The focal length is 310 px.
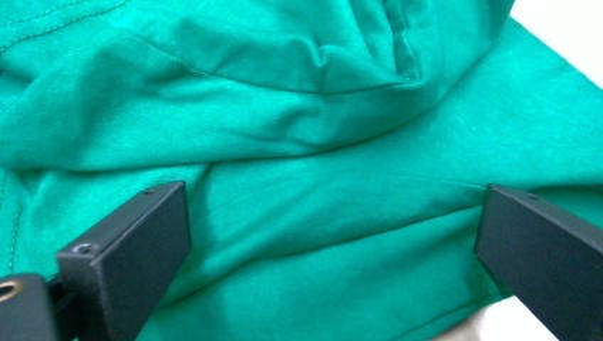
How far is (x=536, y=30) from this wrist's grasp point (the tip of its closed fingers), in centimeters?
12.8

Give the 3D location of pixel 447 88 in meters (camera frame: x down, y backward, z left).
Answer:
(-0.026, -0.098, -0.047)

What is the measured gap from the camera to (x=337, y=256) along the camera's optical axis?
84 millimetres

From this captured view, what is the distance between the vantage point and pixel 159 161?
9.3cm

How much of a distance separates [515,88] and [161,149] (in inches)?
4.53

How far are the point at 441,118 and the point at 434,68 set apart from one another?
0.051ft

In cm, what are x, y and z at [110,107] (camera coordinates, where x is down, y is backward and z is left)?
(-2.0, -9.8, 6.1)

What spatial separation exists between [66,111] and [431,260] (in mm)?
118

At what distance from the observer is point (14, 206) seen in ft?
0.31

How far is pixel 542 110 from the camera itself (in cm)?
9.8

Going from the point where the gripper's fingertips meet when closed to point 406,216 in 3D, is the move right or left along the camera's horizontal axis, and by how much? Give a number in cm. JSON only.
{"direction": "right", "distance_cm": 2.0}

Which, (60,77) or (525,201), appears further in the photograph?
(60,77)

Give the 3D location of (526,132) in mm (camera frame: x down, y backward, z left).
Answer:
(-12, -95, -70)

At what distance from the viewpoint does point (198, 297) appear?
0.271 feet

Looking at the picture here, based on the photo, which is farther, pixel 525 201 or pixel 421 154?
pixel 421 154

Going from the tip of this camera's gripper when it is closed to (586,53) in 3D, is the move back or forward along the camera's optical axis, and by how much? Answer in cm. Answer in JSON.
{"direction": "forward", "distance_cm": 2.4}

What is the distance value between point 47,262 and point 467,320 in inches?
4.47

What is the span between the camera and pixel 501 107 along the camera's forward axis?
0.10 m

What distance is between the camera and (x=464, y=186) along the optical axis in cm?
8.7

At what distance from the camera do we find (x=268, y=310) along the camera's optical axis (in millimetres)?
79

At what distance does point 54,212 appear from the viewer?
3.52 inches

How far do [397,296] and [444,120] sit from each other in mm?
55

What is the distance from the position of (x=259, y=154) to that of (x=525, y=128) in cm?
8.2

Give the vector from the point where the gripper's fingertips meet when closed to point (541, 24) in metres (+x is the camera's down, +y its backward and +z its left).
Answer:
(-0.076, -0.033, -0.105)
